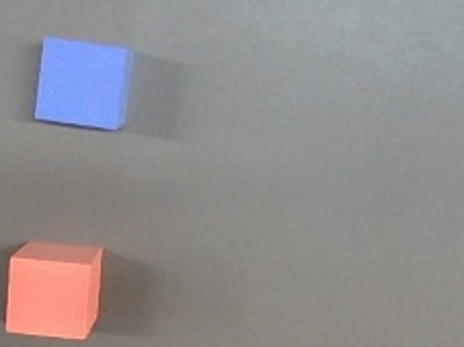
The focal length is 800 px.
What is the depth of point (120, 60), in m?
0.575
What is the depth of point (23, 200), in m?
0.657
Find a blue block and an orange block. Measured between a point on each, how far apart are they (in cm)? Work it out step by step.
Blue block: pixel (83, 74), depth ≈ 57.8 cm
Orange block: pixel (52, 278), depth ≈ 60.3 cm
Offset across the image ≈ 15.3 cm
Depth offset = 60.3 - 57.8 = 2.5 cm
Total distance = √(offset across the image² + depth offset²) = √(15.3² + 2.5²) = 15.5 cm
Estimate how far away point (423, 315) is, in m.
0.674
